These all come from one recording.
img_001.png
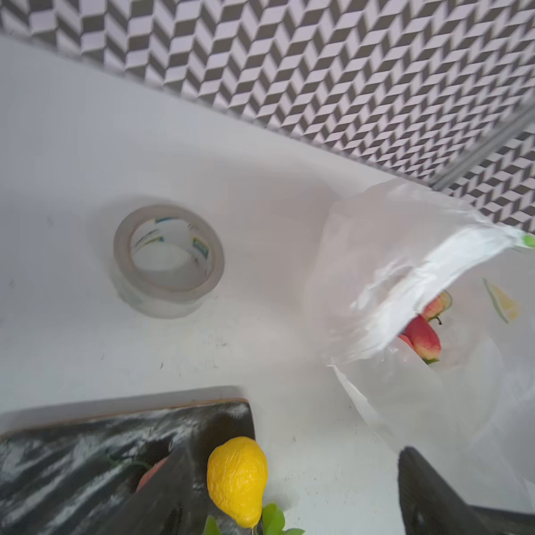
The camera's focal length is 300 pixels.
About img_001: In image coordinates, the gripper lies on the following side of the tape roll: right.
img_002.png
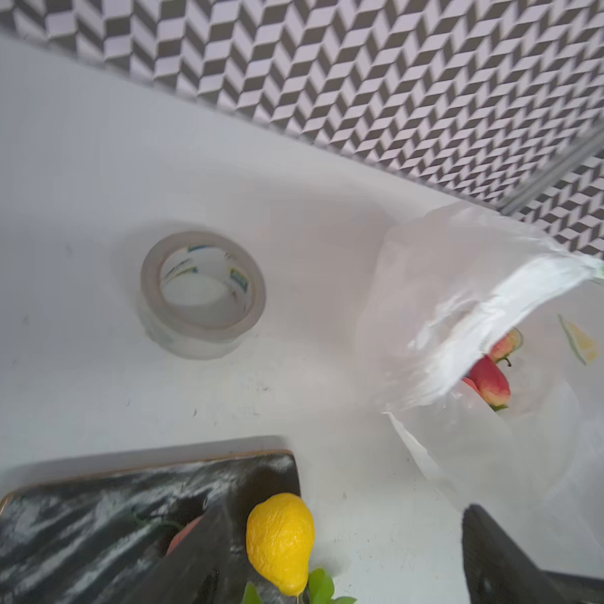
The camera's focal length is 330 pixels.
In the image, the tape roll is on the left.
